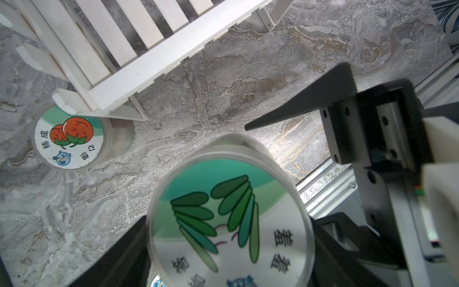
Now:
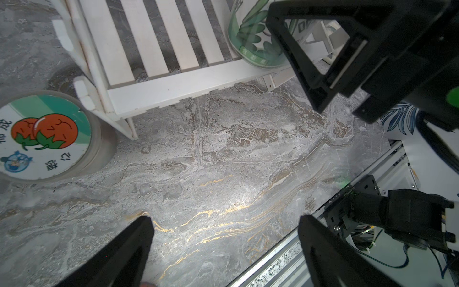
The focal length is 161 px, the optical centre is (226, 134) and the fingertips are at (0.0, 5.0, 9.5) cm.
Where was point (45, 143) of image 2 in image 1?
[74, 141]
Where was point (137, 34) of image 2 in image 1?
[98, 27]
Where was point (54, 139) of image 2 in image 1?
[79, 136]
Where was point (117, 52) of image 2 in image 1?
[87, 52]
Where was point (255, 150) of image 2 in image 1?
[261, 103]
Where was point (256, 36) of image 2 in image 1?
out of view
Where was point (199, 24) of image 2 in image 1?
out of view
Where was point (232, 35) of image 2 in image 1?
out of view
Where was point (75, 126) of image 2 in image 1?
[89, 124]
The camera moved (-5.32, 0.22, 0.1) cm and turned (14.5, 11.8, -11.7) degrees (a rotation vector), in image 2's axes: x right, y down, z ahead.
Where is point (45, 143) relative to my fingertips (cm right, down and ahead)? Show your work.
In image 1: (74, 141)
Lens distortion: small
Without the rotation = (74, 141) rotated by (-14.5, -11.8, 11.7) degrees = (-12, 145)
Disparity in x = -12 - 45 = -57 px
Pixels from centre = -12 - 226 = -238 px
Depth = (focal length * move right - pixels from centre * move ahead) / disparity = (161 * (-5.32) - (-238) * 0.1) / (-57) = (-856.52 - (-23.8)) / (-57) = -832.72 / (-57) = 14.6 cm
Right of the camera = (x - centre x) * depth / focal length = (45 - 226) * 14.6 / 161 = -16.4 cm
Down from the camera = (y - centre y) * depth / focal length = (143 - 134) * 14.6 / 161 = 0.8 cm
From the fingertips = (right, down, depth) - fingertips = (-16.4, 0.8, 14.6) - (0.0, 5.0, 9.5) = (-16.4, -4.2, 5.1) cm
Between the fingers? no
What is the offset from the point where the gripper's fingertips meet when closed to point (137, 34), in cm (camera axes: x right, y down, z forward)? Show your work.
In image 1: (98, 27)
Lens distortion: small
Without the rotation = (98, 27) rotated by (-14.5, -11.8, 11.7) degrees = (83, 39)
Disparity in x = 83 - 137 = -54 px
Pixels from centre = 83 - 226 = -143 px
Depth = (focal length * move right - pixels from centre * move ahead) / disparity = (161 * (-5.32) - (-143) * 0.1) / (-54) = (-856.52 - (-14.3)) / (-54) = -842.22 / (-54) = 15.6 cm
Right of the camera ~ -8.6 cm
Down from the camera ~ -9.1 cm
From the fingertips = (right, down, depth) - fingertips = (-8.6, -9.1, 15.6) - (0.0, 5.0, 9.5) = (-8.6, -14.1, 6.1) cm
Between the fingers? no
